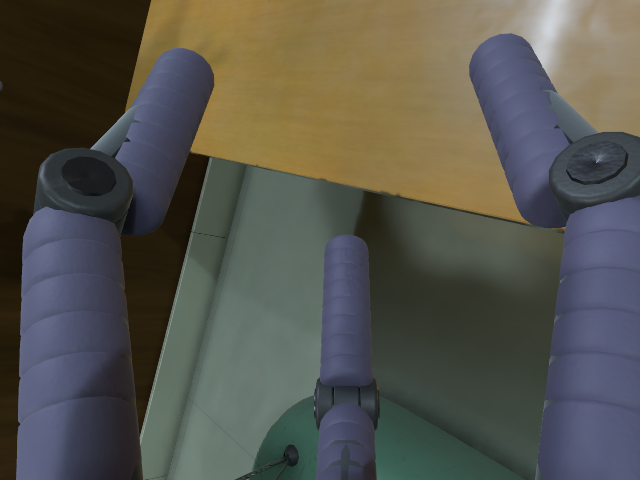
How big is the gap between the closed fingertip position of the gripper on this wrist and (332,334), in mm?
46

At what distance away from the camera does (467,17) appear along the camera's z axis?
0.324 meters

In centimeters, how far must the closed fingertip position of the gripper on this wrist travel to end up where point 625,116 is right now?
19.4

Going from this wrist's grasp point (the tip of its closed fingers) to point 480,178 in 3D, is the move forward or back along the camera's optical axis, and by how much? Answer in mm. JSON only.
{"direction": "forward", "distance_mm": 174}

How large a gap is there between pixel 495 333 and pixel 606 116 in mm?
513

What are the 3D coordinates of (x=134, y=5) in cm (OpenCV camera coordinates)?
(-34.9, -44.2, 96.8)

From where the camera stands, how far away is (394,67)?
1.186ft

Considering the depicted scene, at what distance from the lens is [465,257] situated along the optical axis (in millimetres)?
771

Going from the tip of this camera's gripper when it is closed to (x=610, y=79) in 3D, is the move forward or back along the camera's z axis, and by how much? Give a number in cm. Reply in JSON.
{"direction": "forward", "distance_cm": 13.0}

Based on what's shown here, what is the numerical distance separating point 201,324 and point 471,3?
1032 mm

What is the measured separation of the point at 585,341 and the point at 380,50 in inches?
13.61

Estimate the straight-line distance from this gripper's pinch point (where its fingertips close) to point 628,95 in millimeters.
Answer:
198

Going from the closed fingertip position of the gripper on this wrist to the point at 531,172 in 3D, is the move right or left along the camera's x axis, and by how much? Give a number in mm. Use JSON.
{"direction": "right", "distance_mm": 29}

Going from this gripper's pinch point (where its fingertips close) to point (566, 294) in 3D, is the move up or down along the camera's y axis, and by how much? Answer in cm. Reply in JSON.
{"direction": "down", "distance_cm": 2.7}

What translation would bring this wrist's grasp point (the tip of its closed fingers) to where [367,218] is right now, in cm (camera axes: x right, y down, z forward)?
(7.9, -1.9, 79.0)

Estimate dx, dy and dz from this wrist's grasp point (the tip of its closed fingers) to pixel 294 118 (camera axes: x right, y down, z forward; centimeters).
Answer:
(-2.7, -8.3, 30.4)

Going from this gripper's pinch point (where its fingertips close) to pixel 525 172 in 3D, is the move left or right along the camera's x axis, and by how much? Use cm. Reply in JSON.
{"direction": "right", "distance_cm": 2.8}

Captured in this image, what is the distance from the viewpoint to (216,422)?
1146 millimetres

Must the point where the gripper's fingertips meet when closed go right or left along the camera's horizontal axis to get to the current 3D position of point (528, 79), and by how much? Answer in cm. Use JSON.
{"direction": "right", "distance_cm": 3.4}

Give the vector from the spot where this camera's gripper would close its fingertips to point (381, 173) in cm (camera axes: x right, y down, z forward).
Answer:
(3.7, -2.7, 22.8)
